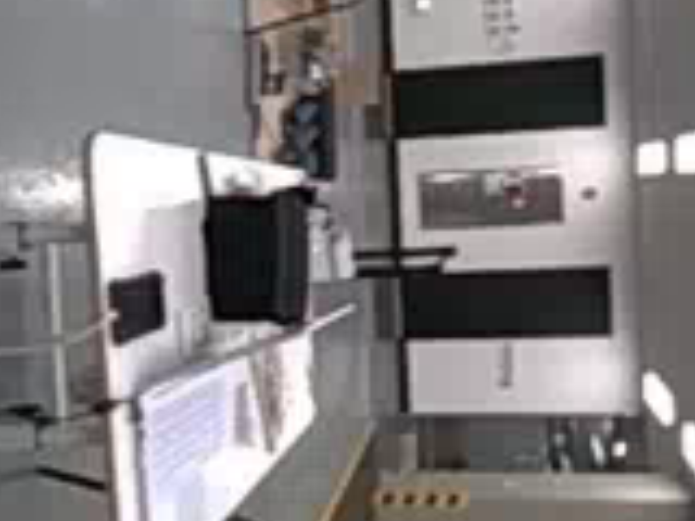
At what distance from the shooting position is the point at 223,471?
1.51 meters

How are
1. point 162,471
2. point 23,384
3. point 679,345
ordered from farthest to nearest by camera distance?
1. point 679,345
2. point 23,384
3. point 162,471

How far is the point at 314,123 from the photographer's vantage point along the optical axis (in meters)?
5.56

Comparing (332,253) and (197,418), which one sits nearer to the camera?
(197,418)

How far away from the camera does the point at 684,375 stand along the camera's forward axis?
298.03 inches

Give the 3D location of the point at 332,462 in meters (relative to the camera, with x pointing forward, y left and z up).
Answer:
(6.709, 0.123, -1.440)

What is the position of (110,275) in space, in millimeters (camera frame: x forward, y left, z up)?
(1117, 287, -19)

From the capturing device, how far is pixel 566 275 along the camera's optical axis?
9217 millimetres

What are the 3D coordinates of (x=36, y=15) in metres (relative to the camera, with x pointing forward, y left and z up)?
(2.500, 0.849, 0.669)

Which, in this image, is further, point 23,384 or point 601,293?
point 601,293

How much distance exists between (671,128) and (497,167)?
1915 mm

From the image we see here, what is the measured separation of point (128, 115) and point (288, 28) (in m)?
2.32

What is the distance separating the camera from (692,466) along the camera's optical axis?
737.4 cm

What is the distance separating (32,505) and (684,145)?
20.029 ft

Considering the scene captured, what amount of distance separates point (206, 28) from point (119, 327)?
295.3 cm

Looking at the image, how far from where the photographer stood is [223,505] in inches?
58.39

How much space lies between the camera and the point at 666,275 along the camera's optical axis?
26.742ft

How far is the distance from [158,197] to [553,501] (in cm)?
709.6

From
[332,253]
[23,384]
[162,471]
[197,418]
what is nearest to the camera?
[162,471]

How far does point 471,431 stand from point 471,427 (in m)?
0.04

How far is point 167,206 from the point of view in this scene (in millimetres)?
1336

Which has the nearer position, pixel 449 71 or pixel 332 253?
pixel 332 253

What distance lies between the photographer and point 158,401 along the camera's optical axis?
48.40 inches
